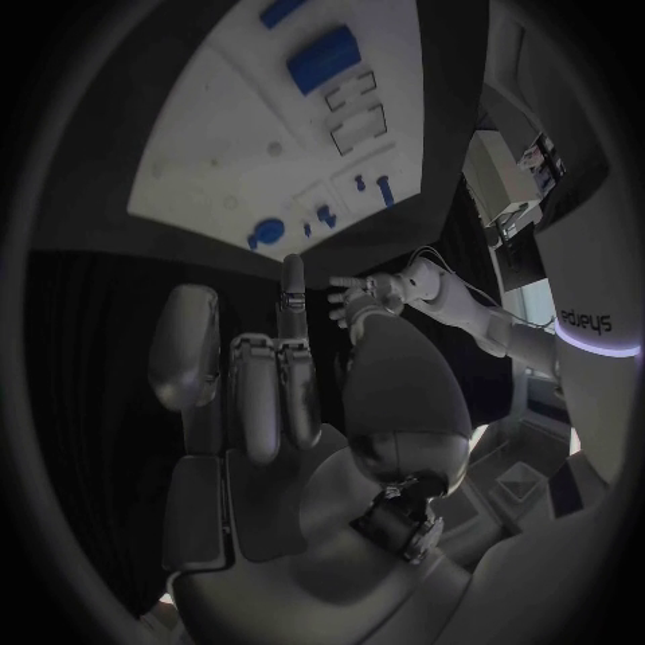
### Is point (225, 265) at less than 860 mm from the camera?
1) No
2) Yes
2) Yes

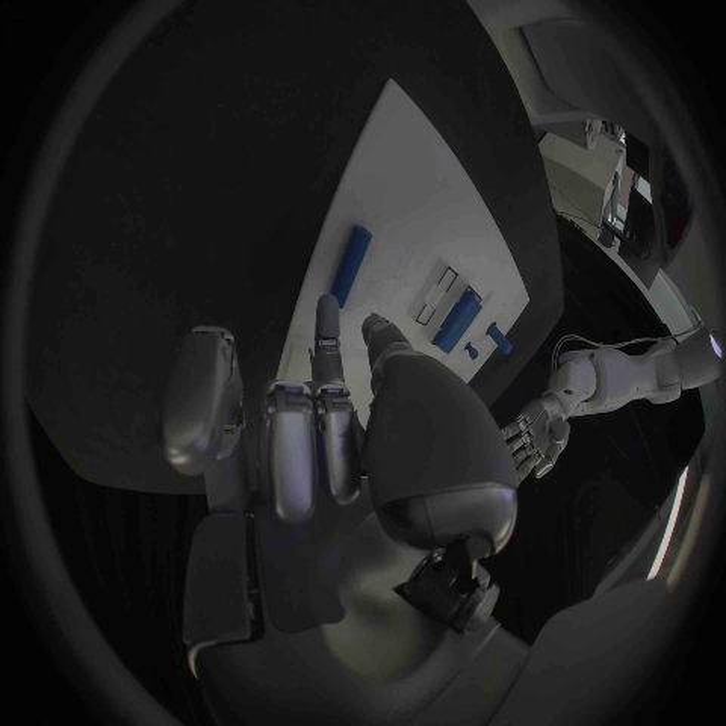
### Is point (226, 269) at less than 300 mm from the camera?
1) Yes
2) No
1) Yes

